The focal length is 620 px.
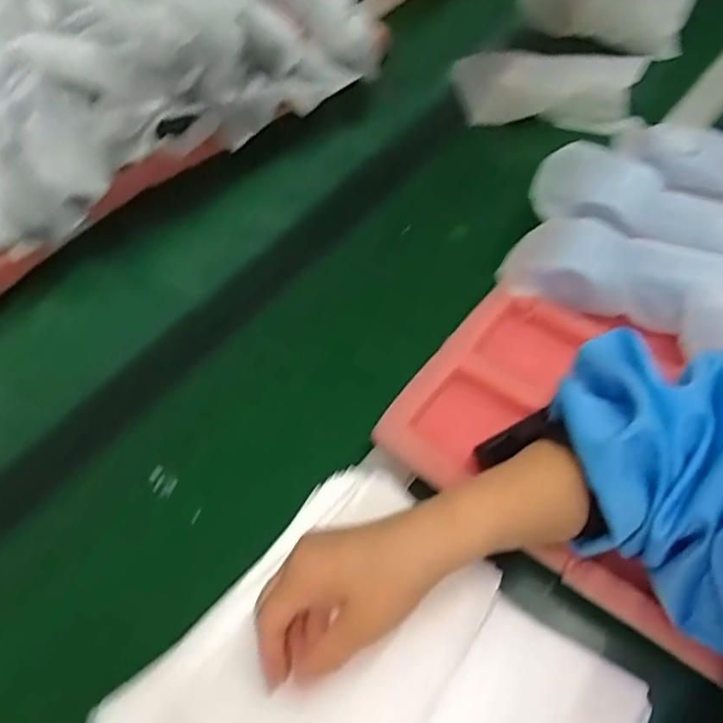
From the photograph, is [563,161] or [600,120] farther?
[600,120]

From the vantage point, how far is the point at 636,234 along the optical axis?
48.9 cm

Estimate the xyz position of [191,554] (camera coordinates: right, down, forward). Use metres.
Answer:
(-0.145, 0.166, 0.536)

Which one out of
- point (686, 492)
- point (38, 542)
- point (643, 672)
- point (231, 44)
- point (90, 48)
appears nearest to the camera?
point (686, 492)

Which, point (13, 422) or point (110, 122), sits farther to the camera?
point (13, 422)

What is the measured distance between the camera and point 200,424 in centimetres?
54.0

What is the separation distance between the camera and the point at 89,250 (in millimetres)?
652

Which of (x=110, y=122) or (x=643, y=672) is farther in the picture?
(x=110, y=122)

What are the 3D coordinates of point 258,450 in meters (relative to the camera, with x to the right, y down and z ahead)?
(-0.090, 0.078, 0.545)

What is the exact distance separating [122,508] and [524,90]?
0.589 metres

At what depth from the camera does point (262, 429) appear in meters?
0.543

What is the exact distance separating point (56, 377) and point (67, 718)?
1.164ft

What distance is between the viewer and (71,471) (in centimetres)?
52.7

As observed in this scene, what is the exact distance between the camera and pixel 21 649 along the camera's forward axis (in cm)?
48.2

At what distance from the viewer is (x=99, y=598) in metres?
0.514

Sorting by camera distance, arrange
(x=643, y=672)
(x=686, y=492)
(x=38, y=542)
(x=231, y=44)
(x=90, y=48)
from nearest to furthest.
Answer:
(x=686, y=492) → (x=643, y=672) → (x=38, y=542) → (x=90, y=48) → (x=231, y=44)

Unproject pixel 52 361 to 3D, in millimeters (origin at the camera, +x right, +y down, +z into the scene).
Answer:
(-335, 0, 686)

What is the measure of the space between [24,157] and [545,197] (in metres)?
0.484

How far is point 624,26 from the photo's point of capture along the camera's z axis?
805 millimetres

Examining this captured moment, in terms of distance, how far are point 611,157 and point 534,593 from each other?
36.5cm

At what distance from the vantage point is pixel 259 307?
54.5cm

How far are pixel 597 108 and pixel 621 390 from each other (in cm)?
44.3

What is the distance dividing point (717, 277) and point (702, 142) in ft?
0.542
